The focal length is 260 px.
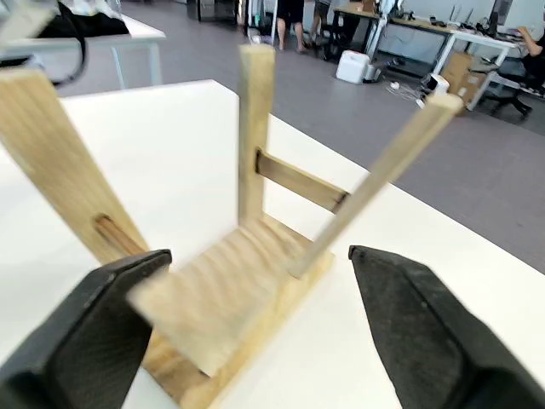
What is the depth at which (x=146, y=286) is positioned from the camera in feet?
0.26

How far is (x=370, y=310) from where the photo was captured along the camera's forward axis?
86mm

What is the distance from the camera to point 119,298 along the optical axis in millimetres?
69

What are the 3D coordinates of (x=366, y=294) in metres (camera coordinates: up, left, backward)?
(-0.023, -0.034, -0.089)

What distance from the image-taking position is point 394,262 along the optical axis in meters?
0.07

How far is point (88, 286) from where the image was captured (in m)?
0.07

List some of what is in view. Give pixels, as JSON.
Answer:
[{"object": "stool", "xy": [256, 128]}]

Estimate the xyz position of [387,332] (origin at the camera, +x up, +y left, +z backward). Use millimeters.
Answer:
(-30, -34, -74)

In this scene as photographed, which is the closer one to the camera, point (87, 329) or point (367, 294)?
point (87, 329)

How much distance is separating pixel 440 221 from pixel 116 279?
472 mm

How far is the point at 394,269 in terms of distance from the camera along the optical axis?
7.1 cm

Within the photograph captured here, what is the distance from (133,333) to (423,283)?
0.08m

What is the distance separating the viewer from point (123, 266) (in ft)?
0.24

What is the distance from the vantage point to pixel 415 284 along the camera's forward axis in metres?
0.06

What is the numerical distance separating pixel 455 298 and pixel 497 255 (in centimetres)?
43.6
